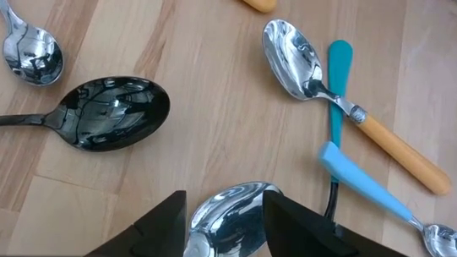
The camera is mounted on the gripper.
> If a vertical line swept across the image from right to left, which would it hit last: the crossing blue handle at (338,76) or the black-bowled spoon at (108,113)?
The black-bowled spoon
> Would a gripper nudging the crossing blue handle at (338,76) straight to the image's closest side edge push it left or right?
Right
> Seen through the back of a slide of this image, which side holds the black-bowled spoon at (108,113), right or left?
Right
